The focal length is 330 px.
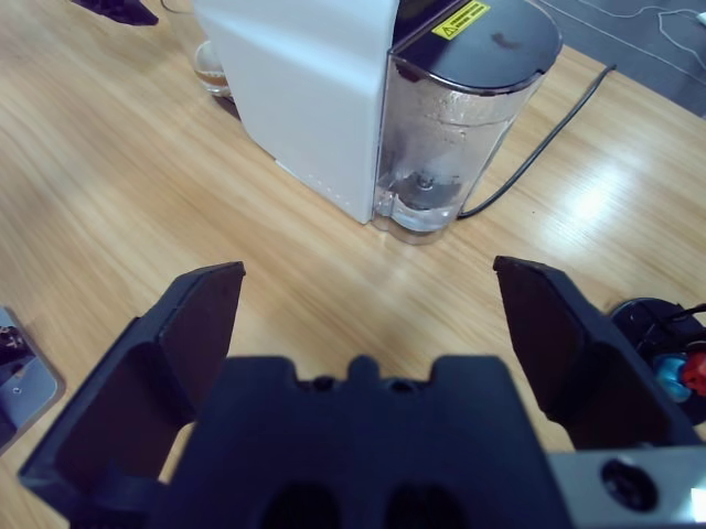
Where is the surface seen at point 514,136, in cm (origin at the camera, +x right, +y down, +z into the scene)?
(17.6, -16.7, 37.7)

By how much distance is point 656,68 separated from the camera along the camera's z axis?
1.639m

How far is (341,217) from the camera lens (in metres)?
0.325

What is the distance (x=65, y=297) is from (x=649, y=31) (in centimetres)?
281.1

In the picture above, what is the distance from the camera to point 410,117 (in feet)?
0.636

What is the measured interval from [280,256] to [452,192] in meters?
0.162

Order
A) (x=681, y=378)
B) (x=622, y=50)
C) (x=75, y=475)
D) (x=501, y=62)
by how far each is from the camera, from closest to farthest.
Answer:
(x=75, y=475) < (x=501, y=62) < (x=681, y=378) < (x=622, y=50)

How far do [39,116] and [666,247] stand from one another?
2.299ft

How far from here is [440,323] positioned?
28.7 centimetres

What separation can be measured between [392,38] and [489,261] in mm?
208

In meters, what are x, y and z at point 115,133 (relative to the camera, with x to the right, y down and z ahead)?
(-0.271, -0.161, 0.355)

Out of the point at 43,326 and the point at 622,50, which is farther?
the point at 622,50

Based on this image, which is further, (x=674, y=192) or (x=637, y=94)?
(x=637, y=94)

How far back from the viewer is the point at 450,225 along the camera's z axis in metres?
0.327

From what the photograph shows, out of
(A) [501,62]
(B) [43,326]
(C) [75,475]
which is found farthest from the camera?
(B) [43,326]

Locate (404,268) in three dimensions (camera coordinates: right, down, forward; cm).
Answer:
(4.0, -1.1, 30.7)

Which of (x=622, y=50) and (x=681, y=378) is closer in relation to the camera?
(x=681, y=378)

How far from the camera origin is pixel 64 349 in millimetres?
265

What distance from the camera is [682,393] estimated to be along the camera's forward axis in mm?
236

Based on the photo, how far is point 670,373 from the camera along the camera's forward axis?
0.800ft

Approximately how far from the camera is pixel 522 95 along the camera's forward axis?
173 mm

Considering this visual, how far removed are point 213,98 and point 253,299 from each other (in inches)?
10.22

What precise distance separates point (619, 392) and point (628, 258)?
330 mm
